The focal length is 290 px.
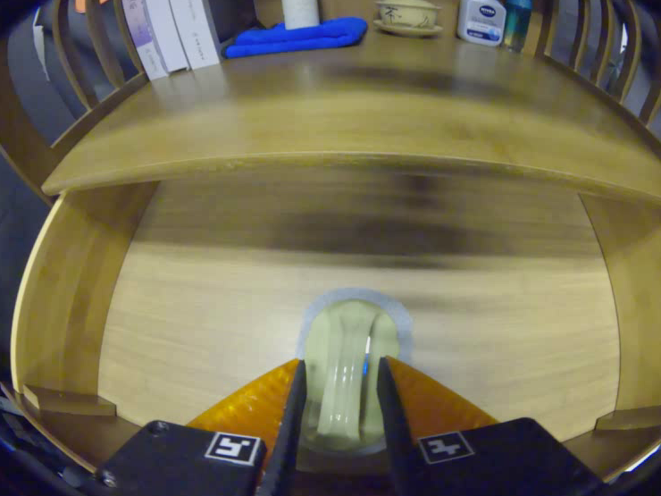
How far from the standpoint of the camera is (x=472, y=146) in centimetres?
11.1

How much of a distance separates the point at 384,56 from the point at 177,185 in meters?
0.26

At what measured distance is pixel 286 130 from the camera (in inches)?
4.93

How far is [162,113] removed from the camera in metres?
0.16

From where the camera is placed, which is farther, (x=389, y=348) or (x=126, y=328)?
(x=126, y=328)

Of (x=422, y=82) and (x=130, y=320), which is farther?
(x=130, y=320)

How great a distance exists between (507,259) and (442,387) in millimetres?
161

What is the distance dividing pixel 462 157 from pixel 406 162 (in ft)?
0.08

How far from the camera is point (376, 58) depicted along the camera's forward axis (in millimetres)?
185

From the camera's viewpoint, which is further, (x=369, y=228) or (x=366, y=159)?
(x=369, y=228)

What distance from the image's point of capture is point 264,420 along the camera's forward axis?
8.2cm

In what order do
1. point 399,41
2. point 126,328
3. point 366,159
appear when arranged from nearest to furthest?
point 366,159, point 126,328, point 399,41

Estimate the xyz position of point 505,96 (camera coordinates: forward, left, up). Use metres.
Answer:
(0.144, -0.119, 0.122)

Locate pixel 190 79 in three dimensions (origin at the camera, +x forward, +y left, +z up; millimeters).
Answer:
(202, 136, 182)

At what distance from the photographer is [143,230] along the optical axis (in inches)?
10.03

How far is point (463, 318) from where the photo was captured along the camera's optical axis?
190 millimetres

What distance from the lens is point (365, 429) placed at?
12.3cm

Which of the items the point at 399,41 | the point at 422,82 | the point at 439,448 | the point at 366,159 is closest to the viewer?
the point at 439,448

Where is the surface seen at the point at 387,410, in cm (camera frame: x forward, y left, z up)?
(9.3, -2.1, -7.3)

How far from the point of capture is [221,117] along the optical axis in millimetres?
142

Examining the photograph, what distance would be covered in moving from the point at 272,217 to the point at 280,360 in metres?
0.14

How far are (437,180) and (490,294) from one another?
5.33 inches

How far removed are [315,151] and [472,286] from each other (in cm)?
16.7
